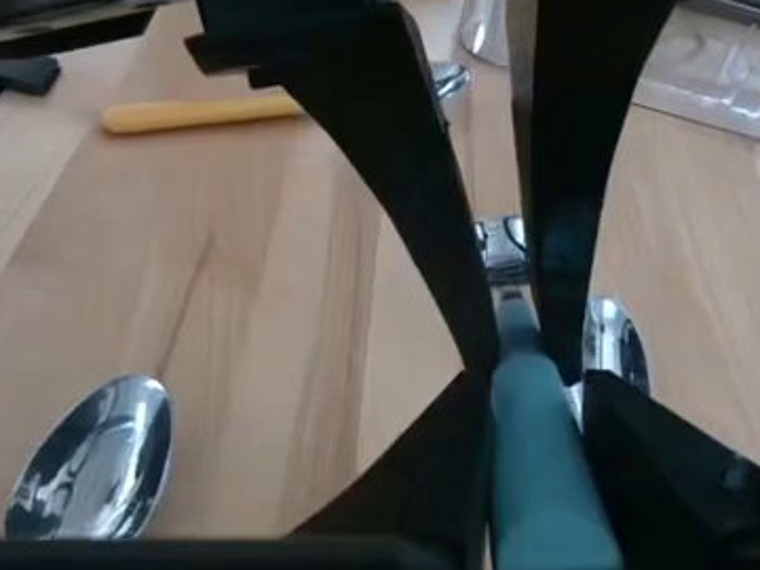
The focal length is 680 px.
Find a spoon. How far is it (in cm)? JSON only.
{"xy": [93, 476], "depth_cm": 19.7}
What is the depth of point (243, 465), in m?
0.225
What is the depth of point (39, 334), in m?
0.240
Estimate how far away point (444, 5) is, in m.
0.474
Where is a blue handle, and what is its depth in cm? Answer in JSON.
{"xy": [554, 543], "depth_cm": 7.6}
